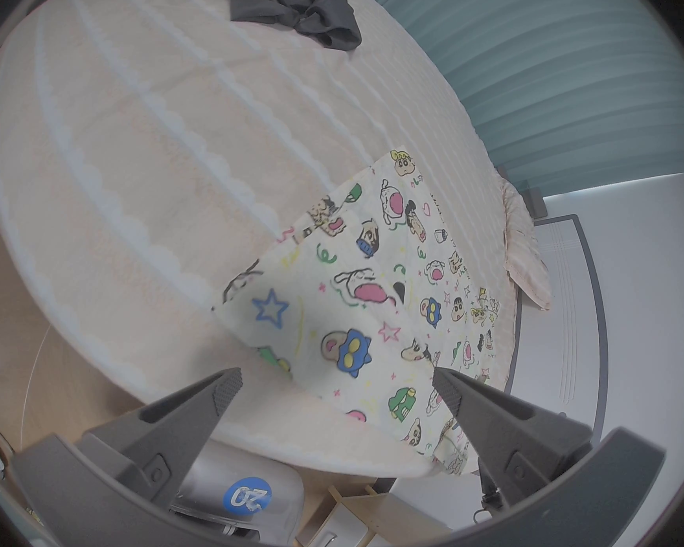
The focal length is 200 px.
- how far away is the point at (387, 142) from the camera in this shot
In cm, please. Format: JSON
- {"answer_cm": 26.9}
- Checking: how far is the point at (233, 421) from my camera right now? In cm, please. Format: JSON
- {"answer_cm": 12.0}
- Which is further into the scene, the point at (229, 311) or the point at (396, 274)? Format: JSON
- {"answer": "point at (396, 274)"}
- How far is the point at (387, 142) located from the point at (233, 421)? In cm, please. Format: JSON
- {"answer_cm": 37.2}
